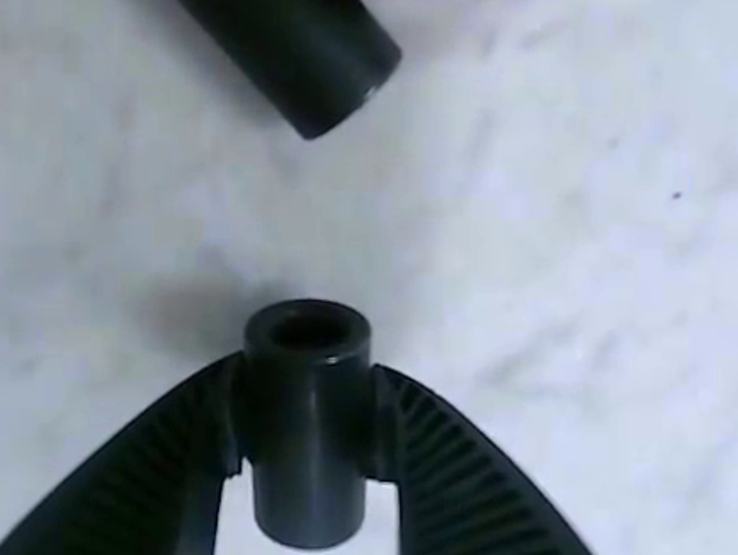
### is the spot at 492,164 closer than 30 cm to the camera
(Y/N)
Y

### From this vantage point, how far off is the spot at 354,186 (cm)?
11.9 cm

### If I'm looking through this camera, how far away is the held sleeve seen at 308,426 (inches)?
4.2 in

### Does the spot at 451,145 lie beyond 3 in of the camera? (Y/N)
Y

